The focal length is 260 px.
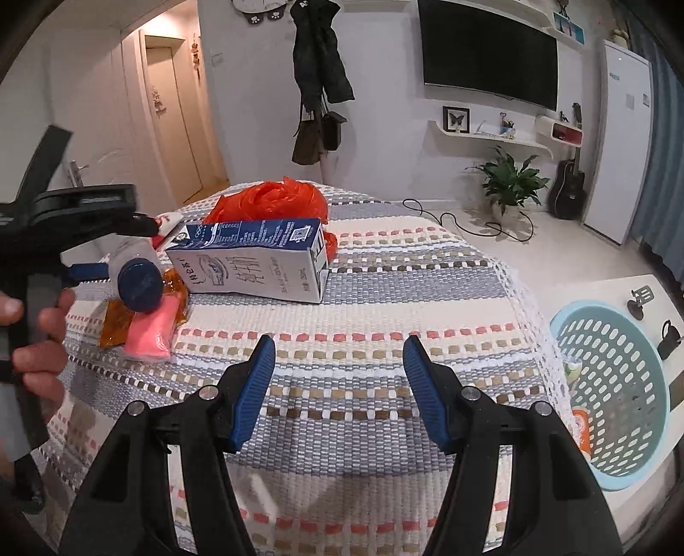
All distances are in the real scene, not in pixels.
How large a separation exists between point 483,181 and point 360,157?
0.934m

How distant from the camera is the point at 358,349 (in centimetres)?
17.2

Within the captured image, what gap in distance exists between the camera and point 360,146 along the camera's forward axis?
1557 millimetres

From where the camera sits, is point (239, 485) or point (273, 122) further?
point (273, 122)

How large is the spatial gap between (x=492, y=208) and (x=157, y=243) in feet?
6.211

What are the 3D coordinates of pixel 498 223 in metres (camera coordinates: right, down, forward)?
(1.112, -0.383, 1.607)

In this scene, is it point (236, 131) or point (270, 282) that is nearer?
point (270, 282)

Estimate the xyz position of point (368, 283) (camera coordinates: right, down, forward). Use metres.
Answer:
(0.022, 0.005, 0.217)

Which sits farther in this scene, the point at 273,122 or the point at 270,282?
the point at 273,122

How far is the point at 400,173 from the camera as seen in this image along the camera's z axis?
1667mm

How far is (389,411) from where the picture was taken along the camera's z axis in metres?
0.138

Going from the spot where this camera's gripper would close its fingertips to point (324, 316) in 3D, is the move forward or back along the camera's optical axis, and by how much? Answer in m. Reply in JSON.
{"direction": "forward", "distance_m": 0.066}

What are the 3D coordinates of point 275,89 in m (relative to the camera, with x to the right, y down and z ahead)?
(-0.406, -1.164, 1.290)

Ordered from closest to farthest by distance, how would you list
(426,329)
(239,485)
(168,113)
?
(239,485), (426,329), (168,113)

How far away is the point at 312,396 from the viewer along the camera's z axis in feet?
0.488

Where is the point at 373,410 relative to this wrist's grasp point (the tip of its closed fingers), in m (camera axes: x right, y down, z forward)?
(0.018, 0.041, 0.010)

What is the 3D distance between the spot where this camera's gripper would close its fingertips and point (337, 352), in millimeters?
45

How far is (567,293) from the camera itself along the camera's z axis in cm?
107.5

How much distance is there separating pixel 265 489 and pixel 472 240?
168.4 cm

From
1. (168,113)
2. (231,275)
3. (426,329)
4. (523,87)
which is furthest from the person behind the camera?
(168,113)

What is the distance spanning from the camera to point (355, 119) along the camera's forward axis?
4.715 feet

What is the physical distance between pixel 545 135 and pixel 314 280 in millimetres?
2140

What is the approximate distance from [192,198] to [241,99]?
1830 millimetres

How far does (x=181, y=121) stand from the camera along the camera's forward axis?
7.687 feet

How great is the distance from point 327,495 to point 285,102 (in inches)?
69.46

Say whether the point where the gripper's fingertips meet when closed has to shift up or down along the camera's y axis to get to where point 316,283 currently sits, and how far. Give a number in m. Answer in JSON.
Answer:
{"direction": "up", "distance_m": 0.032}

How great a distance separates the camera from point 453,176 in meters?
1.654
